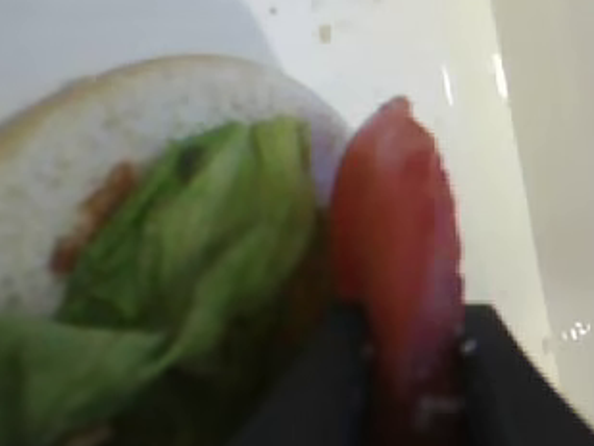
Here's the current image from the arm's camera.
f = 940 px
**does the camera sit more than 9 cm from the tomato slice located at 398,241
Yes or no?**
yes

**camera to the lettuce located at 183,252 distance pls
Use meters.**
Looks like 0.124 m.

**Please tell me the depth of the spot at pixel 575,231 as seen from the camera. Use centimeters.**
I'd say 21.7 cm.

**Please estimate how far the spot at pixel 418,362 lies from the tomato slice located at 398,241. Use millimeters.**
The distance is about 14 mm.

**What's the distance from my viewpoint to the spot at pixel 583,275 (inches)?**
Maybe 8.7 in.

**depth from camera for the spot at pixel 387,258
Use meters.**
About 0.109 m from the camera.

